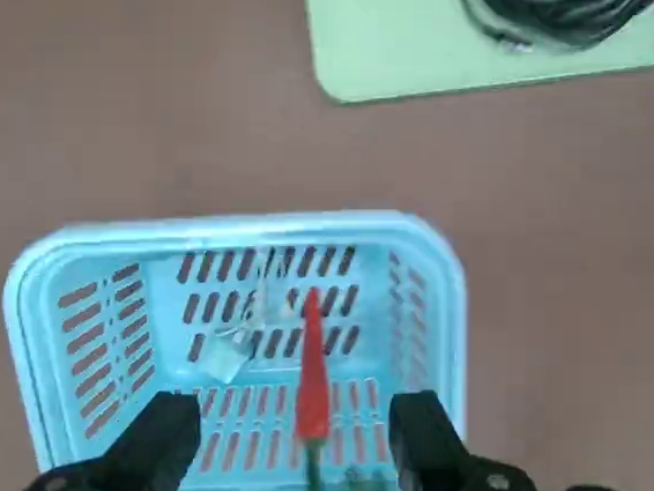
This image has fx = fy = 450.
point (336, 274) depth from viewpoint: 48.6 cm
farther one between the little charger seen at (229, 355) and the blue basket seen at (240, 227): the little charger
camera-to-point (312, 269) distance: 48.6 cm
point (385, 370) range from camera: 48.7 cm
3D dist point (336, 274) to the blue basket seen at (240, 227): 20.4 cm
point (354, 354) depth (from camera): 50.5 cm
closest between point (96, 105) and point (71, 231): point (71, 231)
